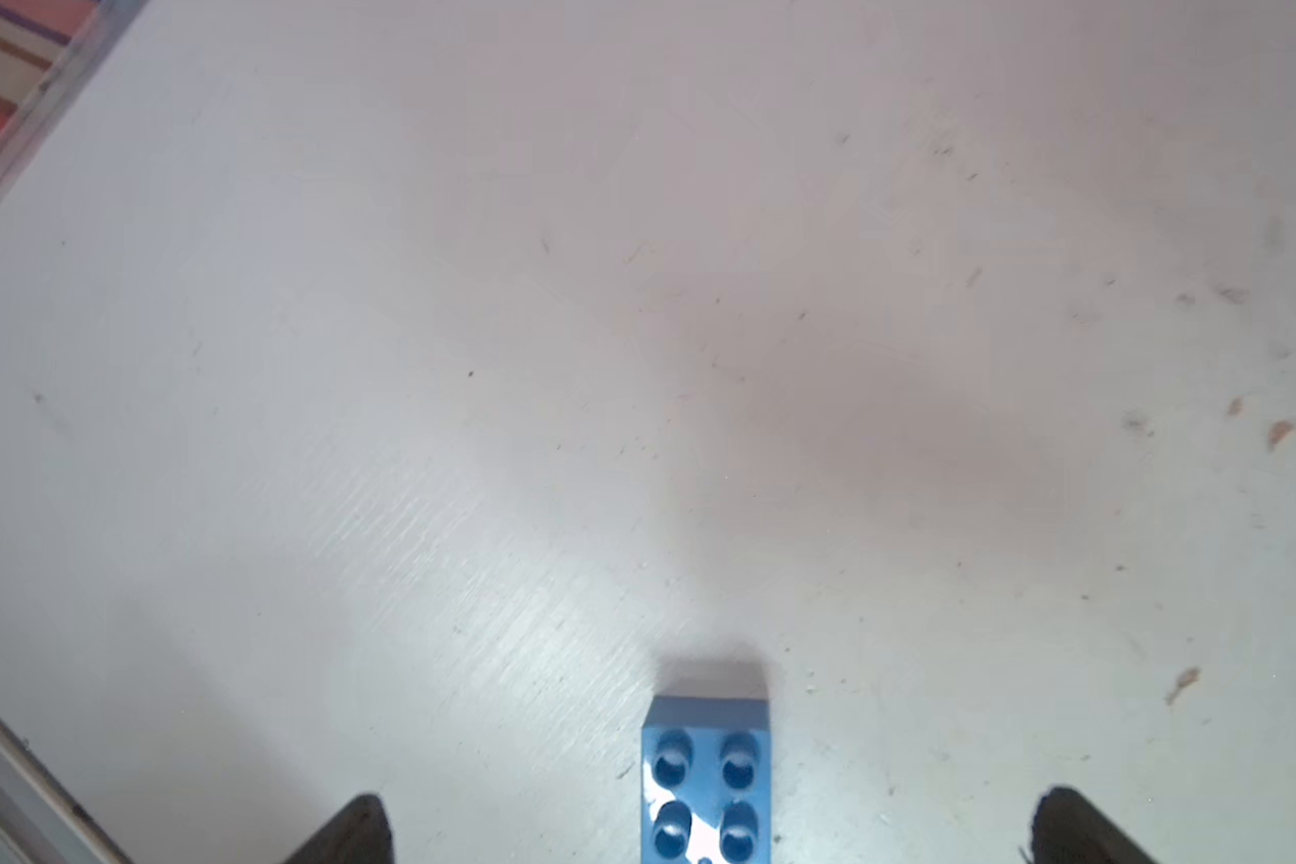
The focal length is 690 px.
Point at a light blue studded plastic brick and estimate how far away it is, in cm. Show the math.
Position in the image: (706, 738)
Opposite edges: (641, 853), (769, 853)
Size in pixels = 769 - 641 = 128 px
Actual size ≈ 3.1 cm
Depth = focal length * actual size / size in pixels = 690 * 3.1 / 128 = 16.7 cm
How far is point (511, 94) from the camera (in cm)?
18.7
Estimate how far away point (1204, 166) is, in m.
0.175
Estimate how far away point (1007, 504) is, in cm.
17.8
